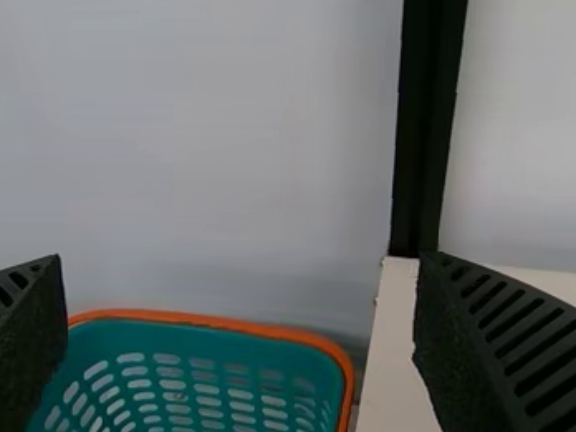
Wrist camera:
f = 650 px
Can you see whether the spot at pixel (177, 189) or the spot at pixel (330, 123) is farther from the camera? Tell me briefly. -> The spot at pixel (177, 189) is the farther one.
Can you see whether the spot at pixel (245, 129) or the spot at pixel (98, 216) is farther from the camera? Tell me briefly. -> The spot at pixel (98, 216) is the farther one.
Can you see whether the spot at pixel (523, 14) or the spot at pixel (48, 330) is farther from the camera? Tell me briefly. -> The spot at pixel (523, 14) is the farther one.
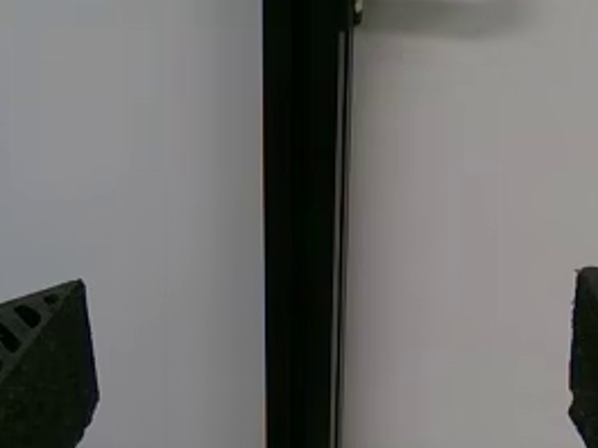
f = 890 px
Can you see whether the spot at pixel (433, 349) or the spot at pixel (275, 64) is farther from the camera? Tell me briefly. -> The spot at pixel (433, 349) is the farther one.
